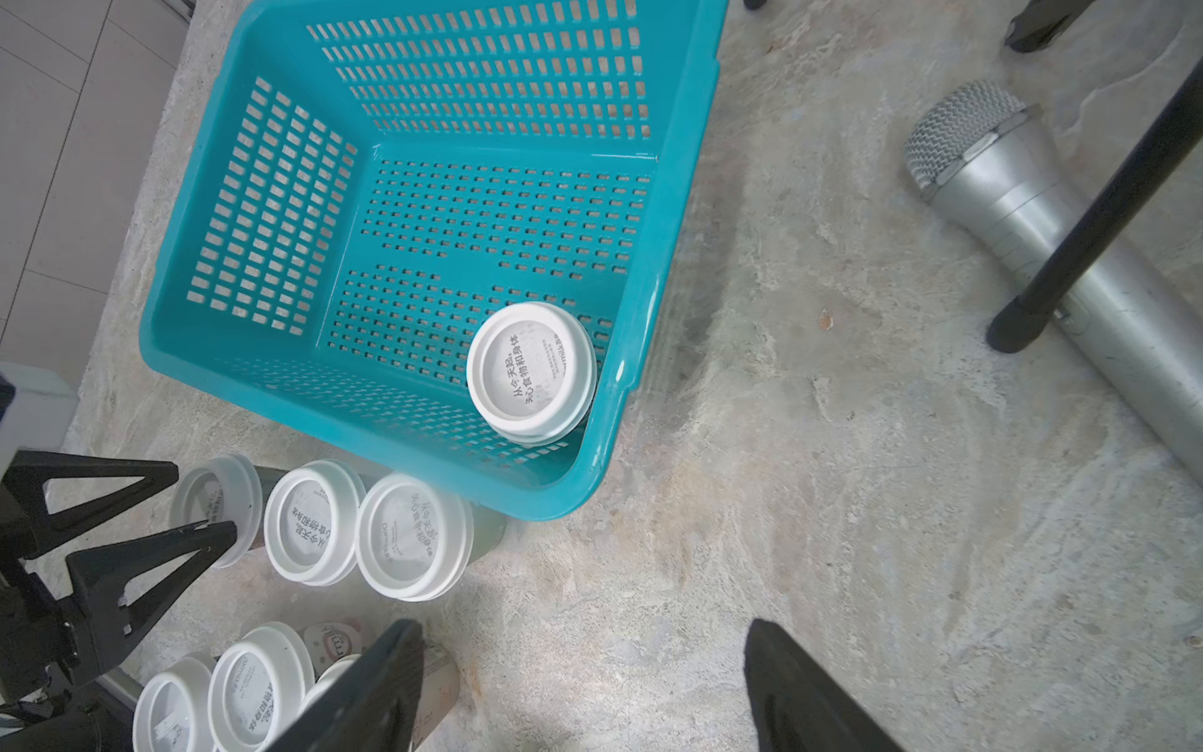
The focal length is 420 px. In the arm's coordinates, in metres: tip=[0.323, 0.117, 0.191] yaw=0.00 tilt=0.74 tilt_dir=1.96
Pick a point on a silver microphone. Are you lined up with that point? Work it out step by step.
Silver microphone: at (984, 163)
Where the gripper would land if lowered straight down: (681, 546)
Offset right in the picture ≈ 0.155 m
Offset up in the picture ≈ 0.174 m
Picture right, in the arm's axes = (cos(yaw), sin(yaw)) = (cos(0.00), sin(0.00)) = (1.000, 0.000)
Picture up, in the arm's axes = (-sin(yaw), cos(yaw)) = (0.000, 1.000)
Move = offset right · picture right + offset up · picture up = 0.155 · (1.000, 0.000) + 0.174 · (0.000, 1.000) = (0.155, 0.174) m
New position = tip + move = (0.323, 0.117) + (0.155, 0.174) = (0.478, 0.291) m
Distance to move = √(0.155² + 0.174²) = 0.233 m
Lined up (within 0.02 m)? 0.233 ≥ 0.02, so no
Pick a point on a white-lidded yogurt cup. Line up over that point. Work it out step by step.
White-lidded yogurt cup: at (532, 361)
Where the gripper would land if lowered straight down: (681, 546)
Offset right in the picture ≈ -0.066 m
Offset up in the picture ≈ 0.095 m
Picture right, in the arm's axes = (cos(yaw), sin(yaw)) = (cos(0.00), sin(0.00)) = (1.000, 0.000)
Picture up, in the arm's axes = (-sin(yaw), cos(yaw)) = (0.000, 1.000)
Move = offset right · picture right + offset up · picture up = -0.066 · (1.000, 0.000) + 0.095 · (0.000, 1.000) = (-0.066, 0.095) m
New position = tip + move = (0.323, 0.117) + (-0.066, 0.095) = (0.257, 0.212) m
Distance to move = √((-0.066)² + 0.095²) = 0.116 m
Lined up already (within 0.02 m)? 0.116 ≥ 0.02, so no
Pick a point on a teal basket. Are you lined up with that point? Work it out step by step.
Teal basket: at (445, 158)
Where the gripper would land if lowered straight down: (681, 546)
Offset right in the picture ≈ -0.184 m
Offset up in the picture ≈ 0.292 m
Picture right, in the arm's axes = (cos(yaw), sin(yaw)) = (cos(0.00), sin(0.00)) = (1.000, 0.000)
Picture up, in the arm's axes = (-sin(yaw), cos(yaw)) = (0.000, 1.000)
Move = offset right · picture right + offset up · picture up = -0.184 · (1.000, 0.000) + 0.292 · (0.000, 1.000) = (-0.184, 0.292) m
New position = tip + move = (0.323, 0.117) + (-0.184, 0.292) = (0.139, 0.409) m
Distance to move = √((-0.184)² + 0.292²) = 0.345 m
Lined up (within 0.02 m)? 0.345 ≥ 0.02, so no
